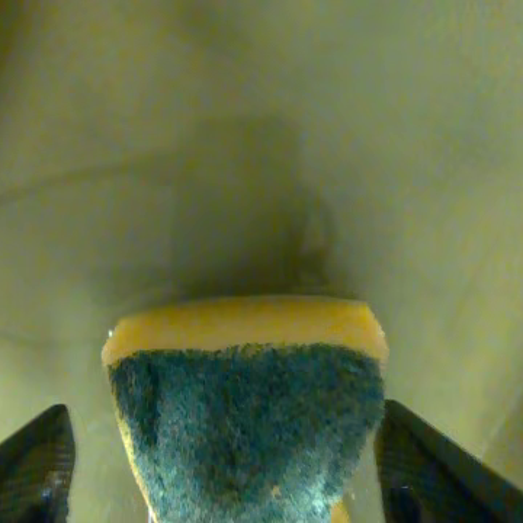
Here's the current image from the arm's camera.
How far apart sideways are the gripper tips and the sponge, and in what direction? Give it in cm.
0.4 to the right

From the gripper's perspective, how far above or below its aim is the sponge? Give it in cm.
1.7 up

